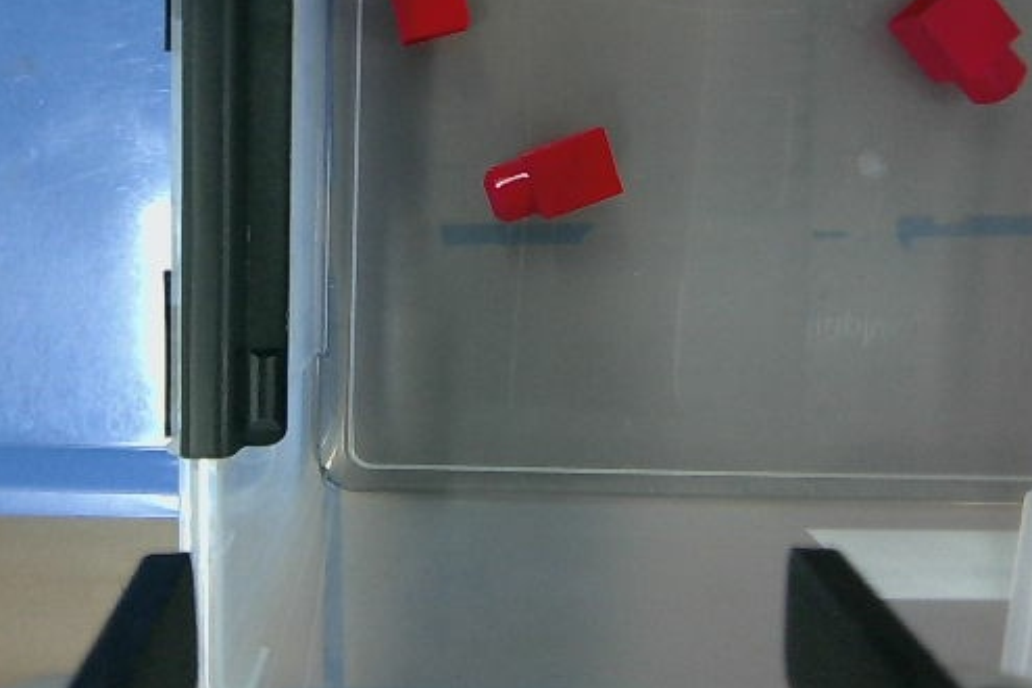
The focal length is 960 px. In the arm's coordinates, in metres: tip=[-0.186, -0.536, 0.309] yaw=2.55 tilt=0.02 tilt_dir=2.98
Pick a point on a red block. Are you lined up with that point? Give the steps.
Red block: at (955, 30)
Going straight down, the gripper lands at: (439, 268)
Gap right in the picture: about 0.231 m
Gap up in the picture: about 0.111 m
Picture right, in the arm's axes = (cos(yaw), sin(yaw)) = (cos(2.55), sin(2.55)) = (-0.830, 0.558)
Picture up, in the arm's axes = (-sin(yaw), cos(yaw)) = (-0.558, -0.830)
Move = gap right * picture right + gap up * picture up = 0.231 * (-0.830, 0.558) + 0.111 * (-0.558, -0.830) = (-0.254, 0.037) m
Target = tip + move = (-0.186, -0.536) + (-0.254, 0.037) = (-0.440, -0.499) m
Length of the move = sqrt((-0.254)^2 + 0.037^2) = 0.257 m
Lined up (within 0.02 m)? 0.257 >= 0.02, so no
